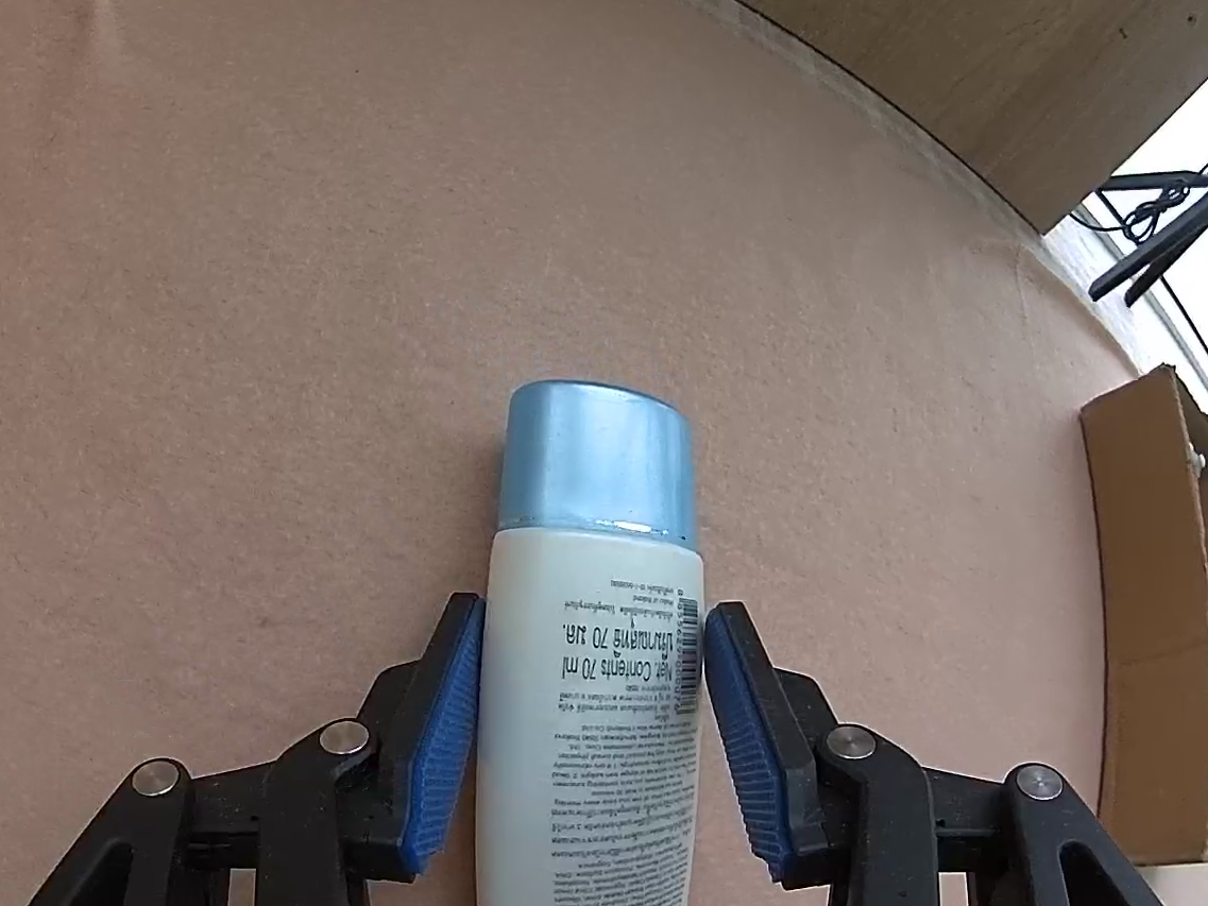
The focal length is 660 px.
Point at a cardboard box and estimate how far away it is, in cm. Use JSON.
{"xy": [1145, 458], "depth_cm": 24.8}
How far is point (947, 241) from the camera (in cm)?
27.7
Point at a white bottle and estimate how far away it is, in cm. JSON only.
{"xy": [591, 645], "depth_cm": 10.2}
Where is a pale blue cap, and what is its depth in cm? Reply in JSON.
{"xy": [602, 458], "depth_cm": 11.4}
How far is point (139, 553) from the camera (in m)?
0.099
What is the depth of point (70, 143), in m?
0.112
